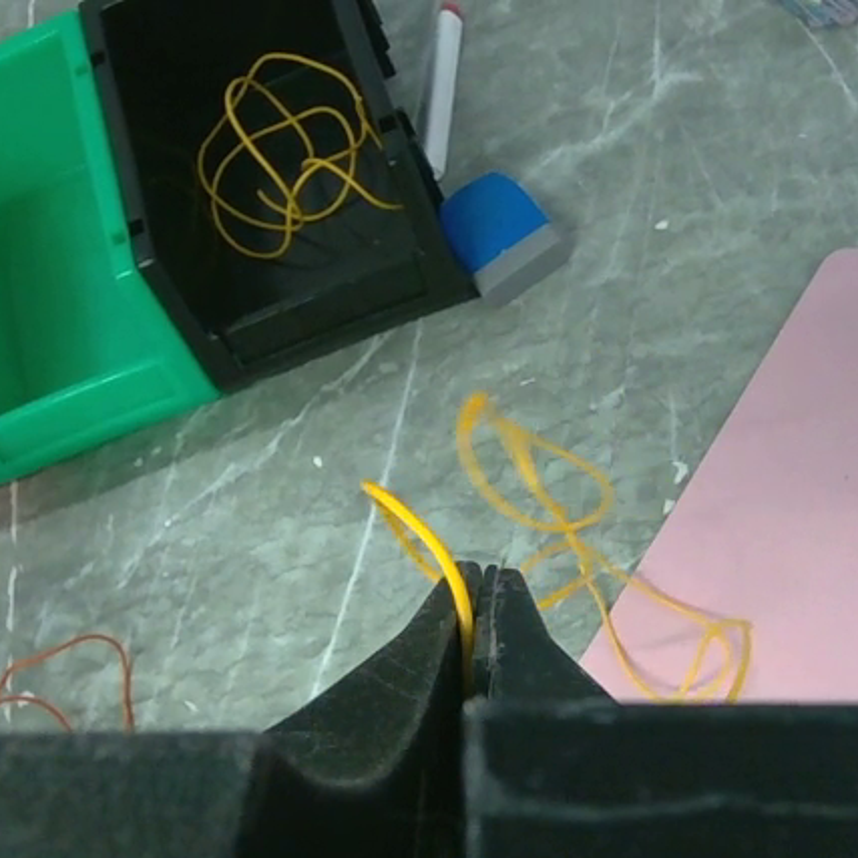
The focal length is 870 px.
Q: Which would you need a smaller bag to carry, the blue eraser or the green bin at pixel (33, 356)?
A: the blue eraser
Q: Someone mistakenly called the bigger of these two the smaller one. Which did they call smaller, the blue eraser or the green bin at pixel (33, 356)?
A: the green bin
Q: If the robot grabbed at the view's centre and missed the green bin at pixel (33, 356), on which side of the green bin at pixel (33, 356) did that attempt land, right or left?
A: right
